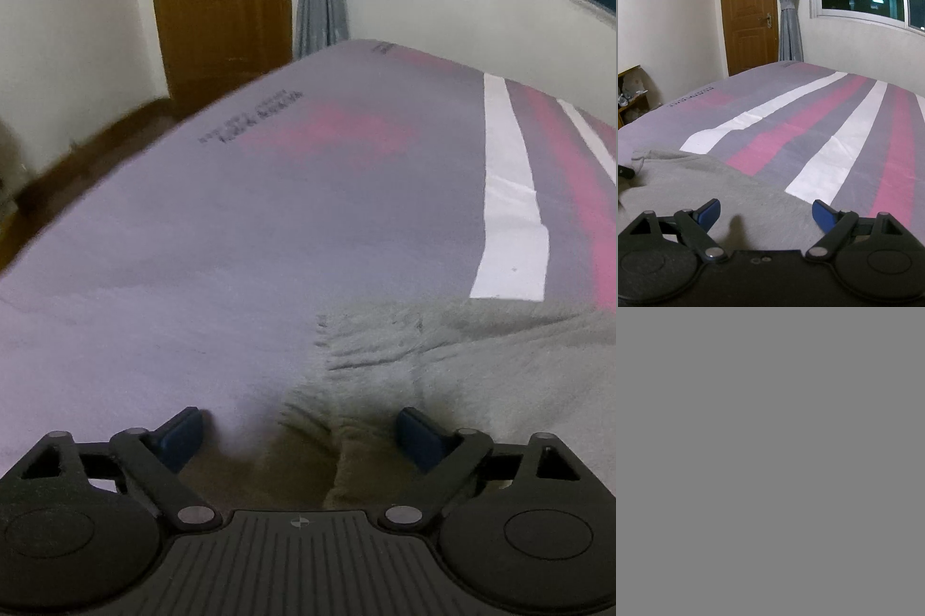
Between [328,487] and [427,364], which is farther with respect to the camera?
[427,364]

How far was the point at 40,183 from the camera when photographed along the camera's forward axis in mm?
1253

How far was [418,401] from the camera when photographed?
13.0 centimetres

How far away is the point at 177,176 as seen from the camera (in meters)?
0.222

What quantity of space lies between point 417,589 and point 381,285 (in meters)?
0.140

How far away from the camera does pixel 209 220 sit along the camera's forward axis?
0.624ft

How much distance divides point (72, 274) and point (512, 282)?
245mm

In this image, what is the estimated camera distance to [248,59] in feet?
4.625

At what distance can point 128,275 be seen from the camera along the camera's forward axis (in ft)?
0.539

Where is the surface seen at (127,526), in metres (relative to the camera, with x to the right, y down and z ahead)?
(-0.035, 0.041, 0.050)

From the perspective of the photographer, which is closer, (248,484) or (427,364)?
(248,484)

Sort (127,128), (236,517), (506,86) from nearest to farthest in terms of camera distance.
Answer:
(236,517)
(506,86)
(127,128)

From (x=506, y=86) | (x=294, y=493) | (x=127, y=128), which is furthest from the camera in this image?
(x=127, y=128)

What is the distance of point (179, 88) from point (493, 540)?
2.228 meters

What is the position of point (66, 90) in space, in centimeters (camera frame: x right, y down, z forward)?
(-116.5, -108.7, 114.5)

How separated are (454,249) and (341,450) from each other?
126 millimetres

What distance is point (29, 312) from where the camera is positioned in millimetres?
148

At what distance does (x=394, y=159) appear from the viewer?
23.9 centimetres

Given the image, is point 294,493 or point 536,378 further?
point 536,378

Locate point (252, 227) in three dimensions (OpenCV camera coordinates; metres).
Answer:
(-0.030, -0.044, 0.186)

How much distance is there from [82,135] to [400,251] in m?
1.946

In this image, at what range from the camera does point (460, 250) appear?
0.181 meters

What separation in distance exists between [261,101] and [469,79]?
41.7 cm
